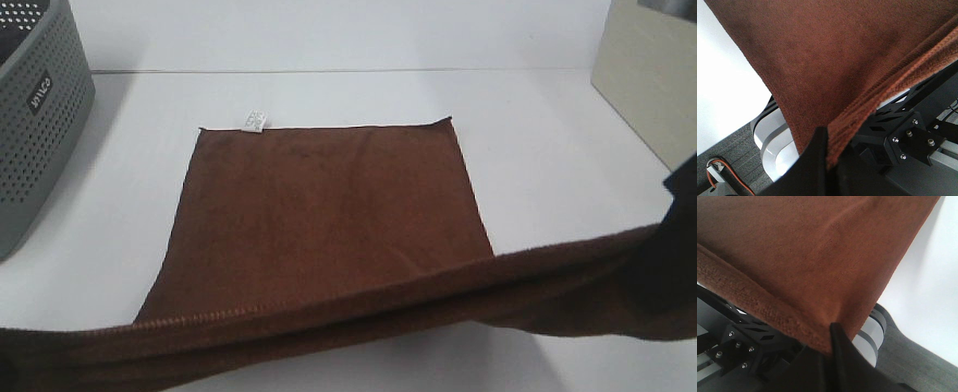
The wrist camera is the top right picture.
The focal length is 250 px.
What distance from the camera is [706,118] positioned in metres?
0.310

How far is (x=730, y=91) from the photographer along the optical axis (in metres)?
0.317

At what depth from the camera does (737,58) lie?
1.024ft

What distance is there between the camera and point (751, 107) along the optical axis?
33.5 cm

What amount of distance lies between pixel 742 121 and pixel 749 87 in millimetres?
48

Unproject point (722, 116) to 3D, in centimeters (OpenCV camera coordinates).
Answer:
(-13.4, 2.5, 31.8)

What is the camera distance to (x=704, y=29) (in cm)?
29.1

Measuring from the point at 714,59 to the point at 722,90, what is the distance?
3.9cm

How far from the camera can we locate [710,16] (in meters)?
0.290

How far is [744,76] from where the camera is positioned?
32.1 centimetres

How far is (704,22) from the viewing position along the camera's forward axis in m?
0.289

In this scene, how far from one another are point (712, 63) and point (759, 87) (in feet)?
0.211

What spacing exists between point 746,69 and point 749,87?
0.077ft

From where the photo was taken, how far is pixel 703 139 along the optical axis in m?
0.315

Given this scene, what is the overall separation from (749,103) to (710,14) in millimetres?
115

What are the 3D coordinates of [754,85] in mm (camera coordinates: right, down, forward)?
(-97, -15, 329)

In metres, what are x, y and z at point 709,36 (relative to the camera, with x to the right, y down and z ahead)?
(-0.138, -0.071, 0.294)
